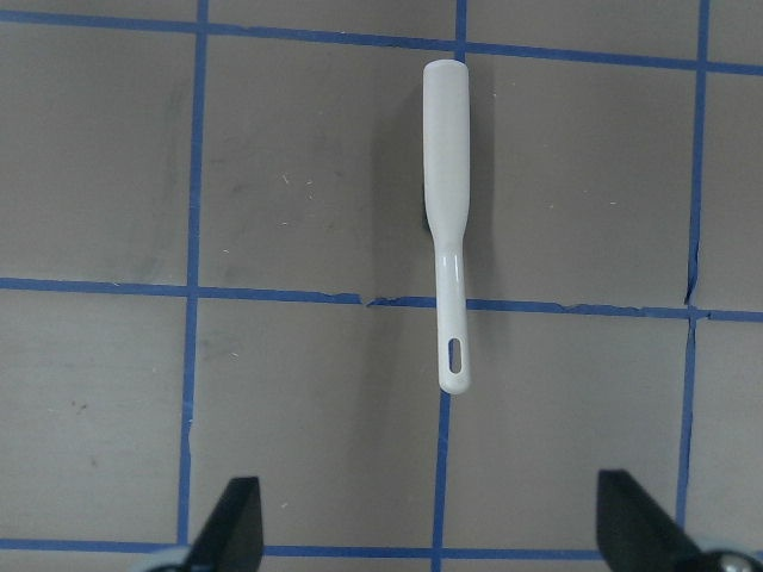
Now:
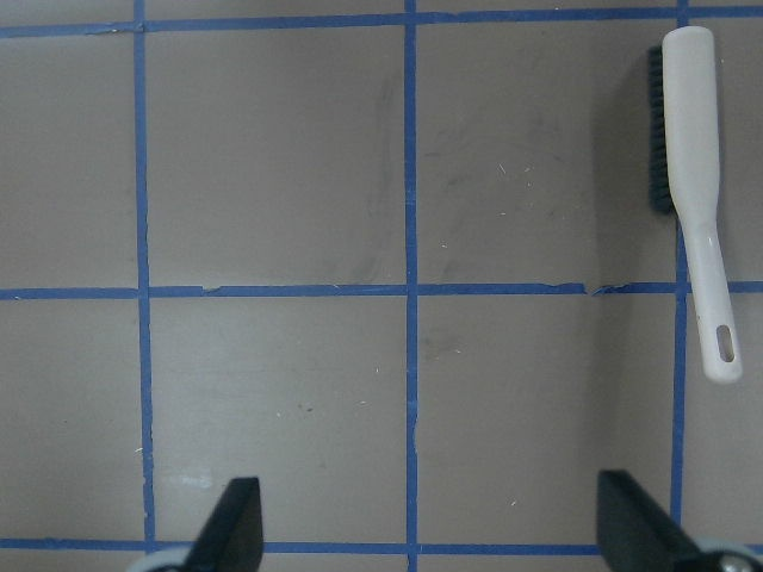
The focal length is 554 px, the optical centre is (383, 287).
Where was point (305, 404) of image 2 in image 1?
[79, 401]
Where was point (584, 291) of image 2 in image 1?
[359, 301]
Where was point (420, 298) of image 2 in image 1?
[200, 300]
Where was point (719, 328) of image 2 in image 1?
[451, 341]
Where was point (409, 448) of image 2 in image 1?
[183, 448]
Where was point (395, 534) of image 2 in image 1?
[166, 534]
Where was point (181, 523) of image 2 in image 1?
out of view
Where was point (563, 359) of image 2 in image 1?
[337, 365]
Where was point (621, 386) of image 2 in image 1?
[391, 394]
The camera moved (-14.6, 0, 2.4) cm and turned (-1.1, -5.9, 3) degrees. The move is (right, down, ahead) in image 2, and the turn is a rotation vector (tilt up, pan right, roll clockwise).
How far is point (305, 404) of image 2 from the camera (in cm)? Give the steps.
In image 1: (79, 401)
Lens distortion: small
Without the rotation = (79, 401) rotated by (1.1, 5.9, -3) degrees = (156, 398)
Disparity in x = 156 - 305 = -149 px
Pixels from centre = 156 - 383 = -227 px
Depth = (focal length · move right - pixels from centre · move ahead) / disparity = (554 · (-14.6) - (-227) · 2.4) / (-149) = (-8088.4 - (-544.8)) / (-149) = -7543.6 / (-149) = 50.6 cm
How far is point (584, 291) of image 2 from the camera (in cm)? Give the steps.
In image 1: (359, 301)
Lens distortion: small
Without the rotation = (359, 301) rotated by (1.1, 5.9, -3) degrees = (417, 290)
Disparity in x = 417 - 584 = -167 px
Pixels from centre = 417 - 383 = 34 px
Depth = (focal length · move right - pixels from centre · move ahead) / disparity = (554 · (-14.6) - 34 · 2.4) / (-167) = (-8088.4 - 81.6) / (-167) = -8170 / (-167) = 48.9 cm
